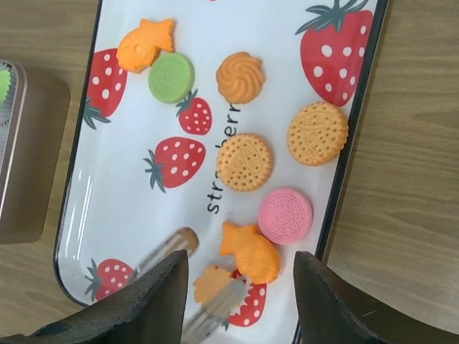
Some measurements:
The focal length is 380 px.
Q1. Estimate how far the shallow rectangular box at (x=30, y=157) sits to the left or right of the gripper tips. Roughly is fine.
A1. left by 207 millimetres

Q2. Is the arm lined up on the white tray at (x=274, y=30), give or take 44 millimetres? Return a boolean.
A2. true

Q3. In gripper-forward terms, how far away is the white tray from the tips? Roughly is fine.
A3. 236 millimetres

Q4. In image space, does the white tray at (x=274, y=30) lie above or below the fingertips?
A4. above

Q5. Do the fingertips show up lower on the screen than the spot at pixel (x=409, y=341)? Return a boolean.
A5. false

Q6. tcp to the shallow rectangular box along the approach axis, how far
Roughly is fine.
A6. 212 millimetres

